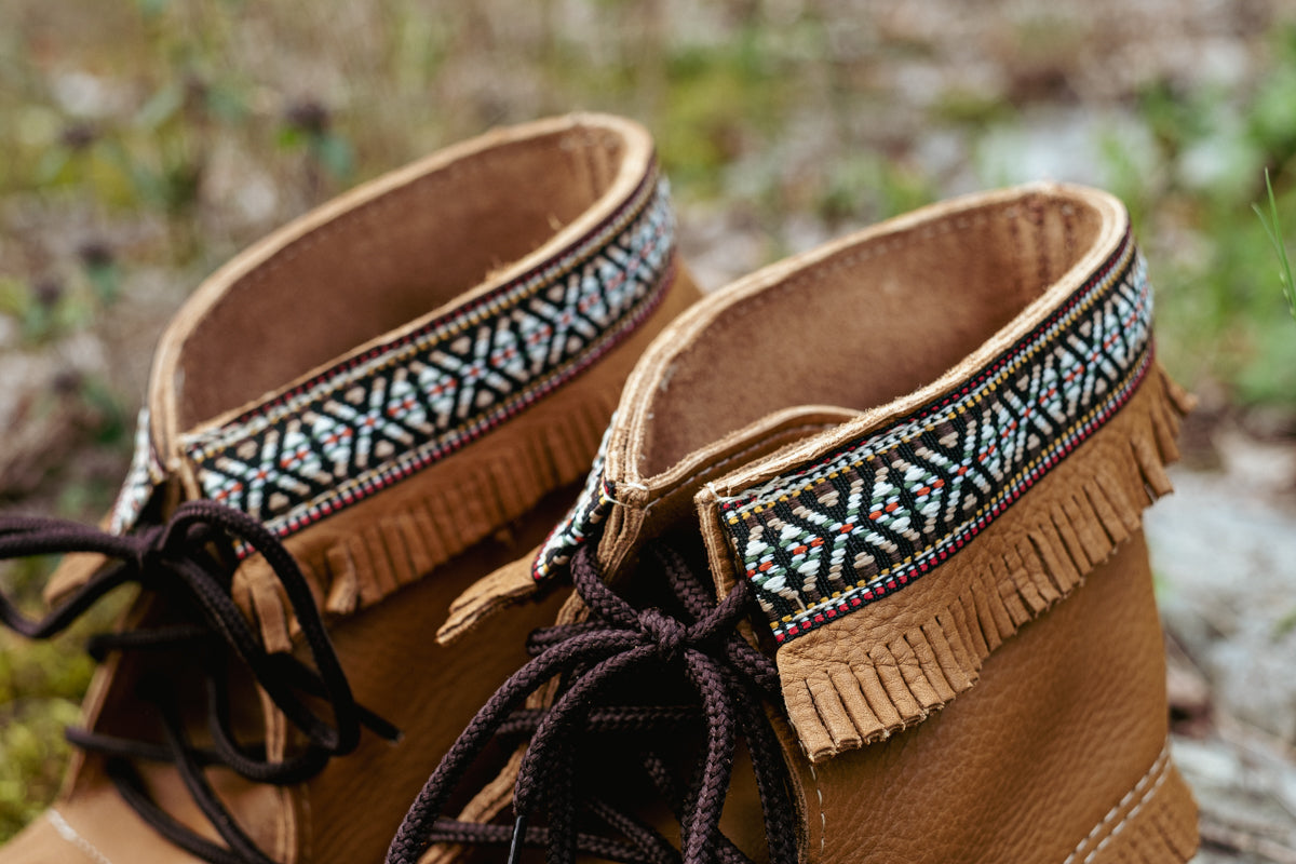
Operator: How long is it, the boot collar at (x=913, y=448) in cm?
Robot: 11.5 cm
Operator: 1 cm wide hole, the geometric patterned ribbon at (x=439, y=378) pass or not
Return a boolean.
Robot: false
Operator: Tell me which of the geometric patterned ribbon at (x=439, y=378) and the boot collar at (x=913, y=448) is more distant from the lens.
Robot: the geometric patterned ribbon
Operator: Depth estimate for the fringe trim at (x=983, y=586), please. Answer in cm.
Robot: 26.3 cm
